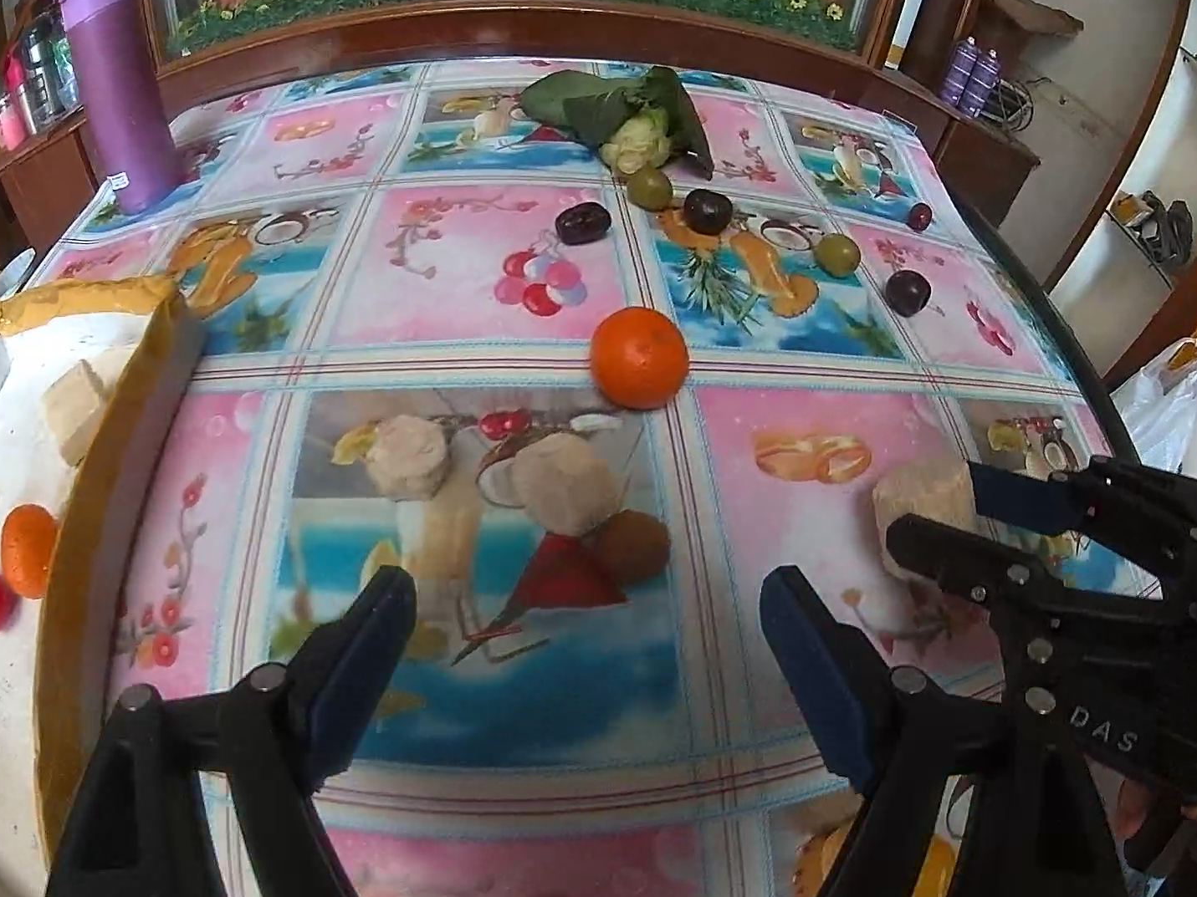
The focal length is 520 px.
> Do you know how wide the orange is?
about 1.3 inches
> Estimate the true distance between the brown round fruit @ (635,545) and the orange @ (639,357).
about 2.4 inches
